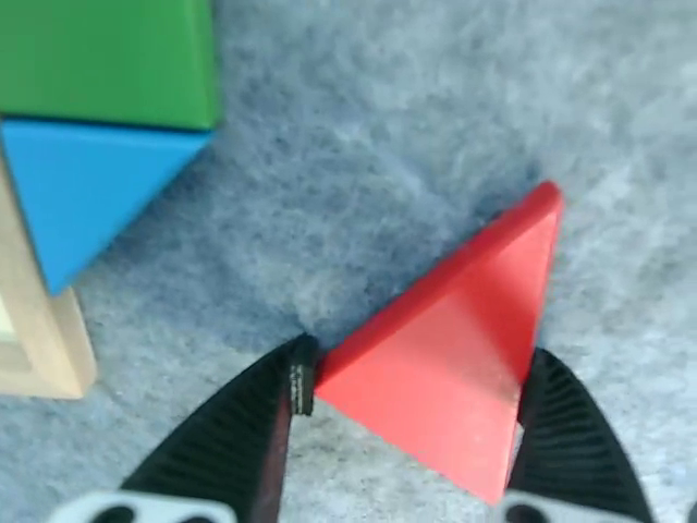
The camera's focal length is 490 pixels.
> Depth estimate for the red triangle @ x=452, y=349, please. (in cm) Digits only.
10.3
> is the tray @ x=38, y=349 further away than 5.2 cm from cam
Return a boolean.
True
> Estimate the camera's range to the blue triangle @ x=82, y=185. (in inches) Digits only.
3.3
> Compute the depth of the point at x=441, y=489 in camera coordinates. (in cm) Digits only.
14.5
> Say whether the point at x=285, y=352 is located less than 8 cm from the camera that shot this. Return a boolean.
False
